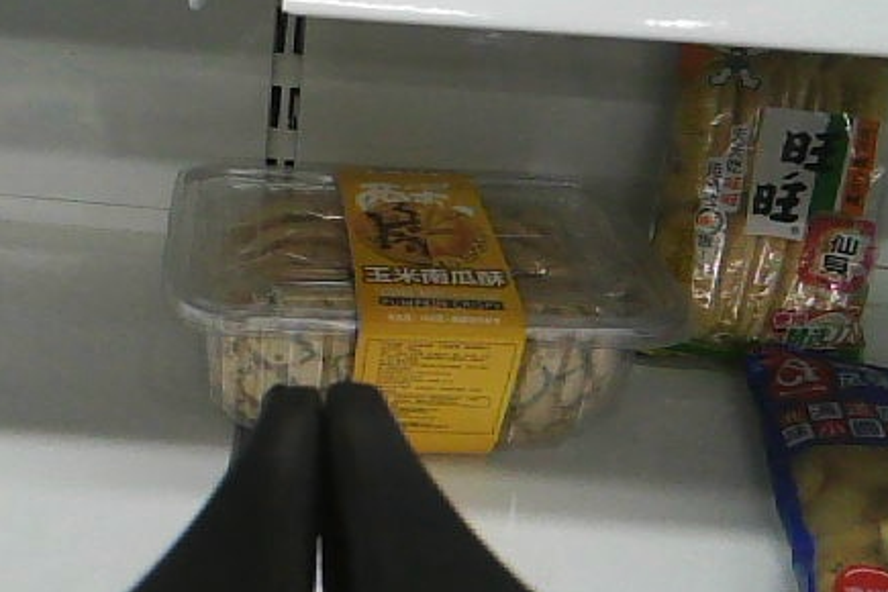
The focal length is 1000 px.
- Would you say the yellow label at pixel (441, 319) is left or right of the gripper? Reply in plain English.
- With the gripper as reference, the yellow label at pixel (441, 319) sits to the right.
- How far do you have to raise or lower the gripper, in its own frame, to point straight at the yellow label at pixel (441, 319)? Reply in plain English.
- The TCP, moving up or down in gripper coordinates to center on the yellow label at pixel (441, 319), needs to go 133 mm down.
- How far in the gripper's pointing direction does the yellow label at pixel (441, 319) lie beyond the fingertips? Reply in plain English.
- To be level with the yellow label at pixel (441, 319), the gripper must still advance 287 mm.
